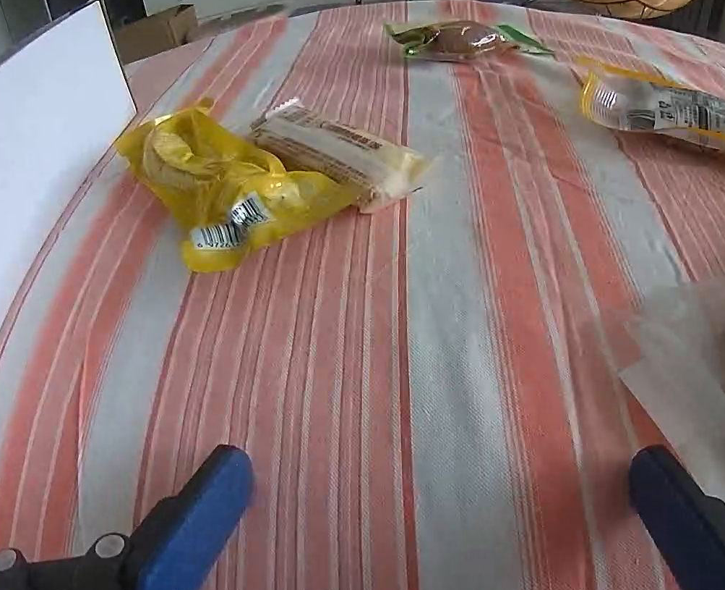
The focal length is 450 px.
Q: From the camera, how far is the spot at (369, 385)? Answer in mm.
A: 125 mm
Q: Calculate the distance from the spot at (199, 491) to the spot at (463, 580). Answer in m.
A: 0.064 m
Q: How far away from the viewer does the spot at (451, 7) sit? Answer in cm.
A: 33.3 cm
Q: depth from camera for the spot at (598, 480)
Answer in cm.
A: 9.6 cm
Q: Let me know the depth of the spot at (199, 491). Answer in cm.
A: 8.7 cm
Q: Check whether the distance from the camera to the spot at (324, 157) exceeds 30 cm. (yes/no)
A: no
